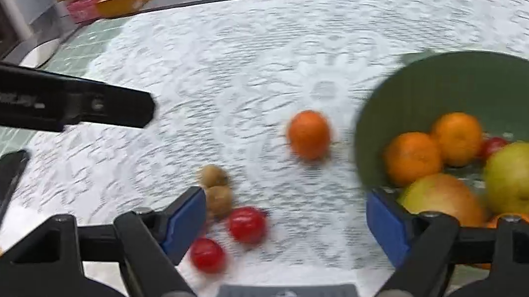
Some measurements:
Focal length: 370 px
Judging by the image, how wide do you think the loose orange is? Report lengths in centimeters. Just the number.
4.0

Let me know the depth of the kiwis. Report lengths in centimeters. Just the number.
30.8

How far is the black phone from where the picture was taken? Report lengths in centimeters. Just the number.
38.7

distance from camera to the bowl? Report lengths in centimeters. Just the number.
27.0

